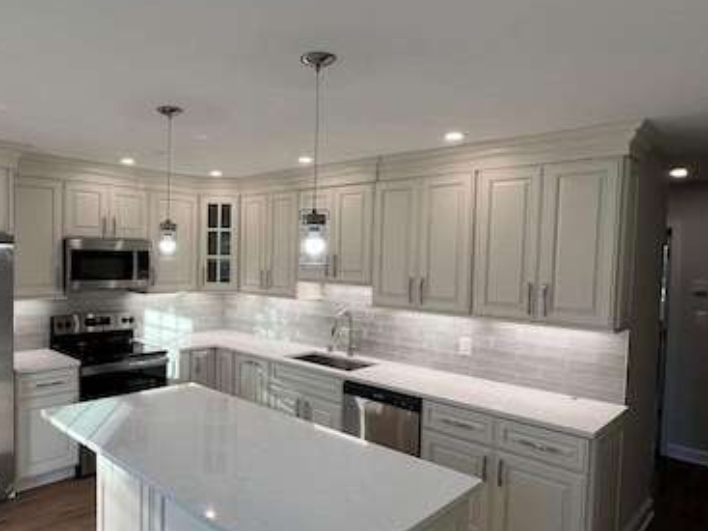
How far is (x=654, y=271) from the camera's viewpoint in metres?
3.78

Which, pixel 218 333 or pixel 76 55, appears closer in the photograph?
pixel 76 55

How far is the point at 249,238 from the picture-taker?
4995 millimetres

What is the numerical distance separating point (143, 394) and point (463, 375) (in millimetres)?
2193

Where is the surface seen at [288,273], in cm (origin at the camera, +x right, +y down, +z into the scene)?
(-60, 7, 467)

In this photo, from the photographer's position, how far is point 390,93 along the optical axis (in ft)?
8.12

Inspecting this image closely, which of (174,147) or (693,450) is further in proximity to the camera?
(693,450)

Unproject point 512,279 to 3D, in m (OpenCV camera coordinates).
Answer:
(0.92, 0.09, 3.47)

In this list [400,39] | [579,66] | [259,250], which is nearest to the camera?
[400,39]

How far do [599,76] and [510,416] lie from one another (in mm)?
1723

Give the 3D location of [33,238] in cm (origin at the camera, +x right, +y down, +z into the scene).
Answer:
(-239, -20, 372)

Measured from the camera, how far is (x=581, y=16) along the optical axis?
1.76m

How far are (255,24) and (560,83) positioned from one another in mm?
1331

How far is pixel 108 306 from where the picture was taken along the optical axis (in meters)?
4.51

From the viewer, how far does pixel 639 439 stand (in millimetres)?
3677

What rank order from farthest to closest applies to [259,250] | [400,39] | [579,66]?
[259,250], [579,66], [400,39]

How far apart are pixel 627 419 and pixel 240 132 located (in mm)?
2809

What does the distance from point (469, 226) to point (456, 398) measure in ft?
3.57

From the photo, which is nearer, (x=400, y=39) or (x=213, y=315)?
(x=400, y=39)

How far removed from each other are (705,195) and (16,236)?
18.3 ft

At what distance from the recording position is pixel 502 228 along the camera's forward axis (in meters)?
3.50

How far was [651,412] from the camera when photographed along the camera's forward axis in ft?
12.8

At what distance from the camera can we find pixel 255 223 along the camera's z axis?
4.95m
